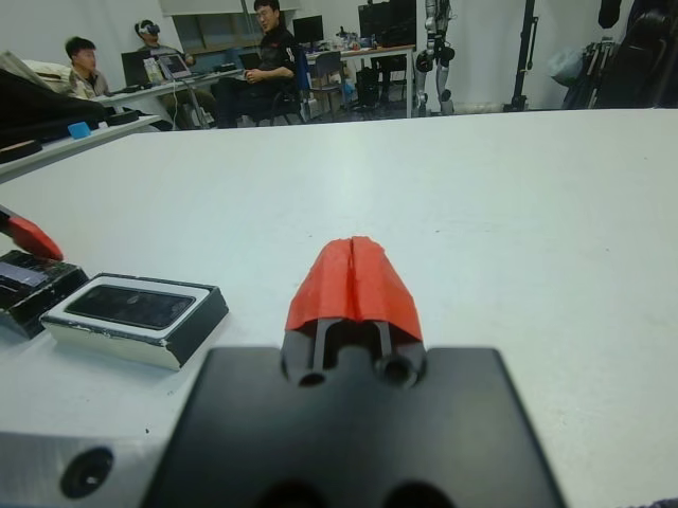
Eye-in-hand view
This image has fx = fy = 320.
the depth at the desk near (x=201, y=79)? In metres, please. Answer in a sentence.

From the viewpoint of this photo, the desk near (x=201, y=79) is 2.033 metres away.

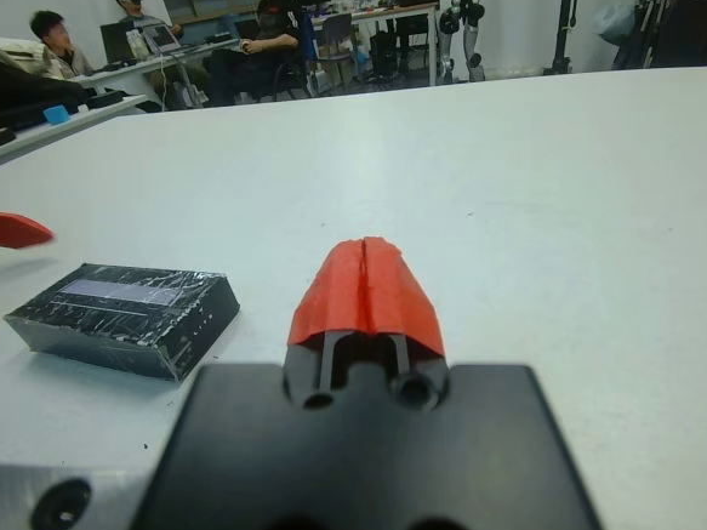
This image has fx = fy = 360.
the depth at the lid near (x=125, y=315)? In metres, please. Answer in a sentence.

From the viewpoint of this photo, the lid near (x=125, y=315) is 0.184 metres away.

